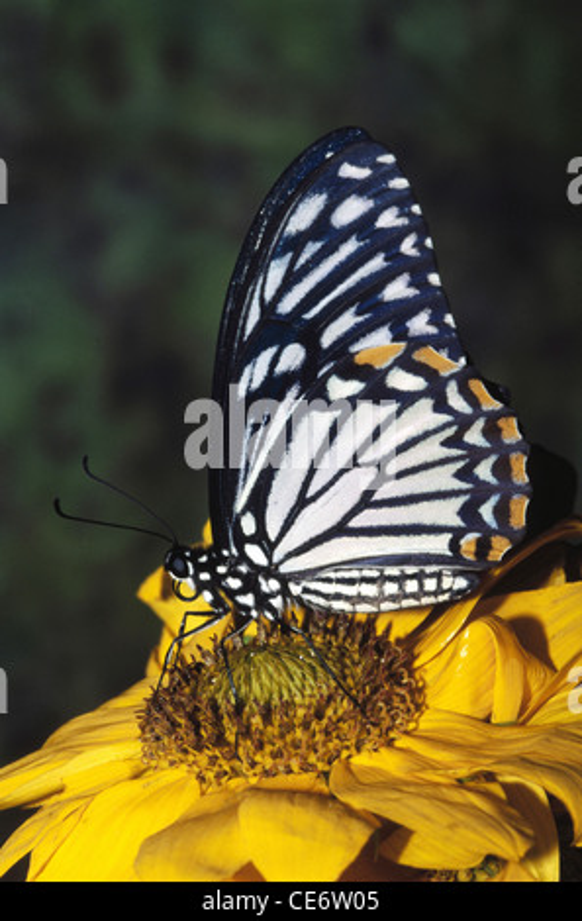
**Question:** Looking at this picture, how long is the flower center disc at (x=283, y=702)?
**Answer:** 3.0cm

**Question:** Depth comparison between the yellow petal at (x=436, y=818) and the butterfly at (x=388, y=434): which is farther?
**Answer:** the butterfly

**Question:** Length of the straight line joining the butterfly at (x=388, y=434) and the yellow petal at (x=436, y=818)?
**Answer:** 5.9cm

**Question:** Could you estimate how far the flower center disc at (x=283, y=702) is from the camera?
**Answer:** 18.8cm

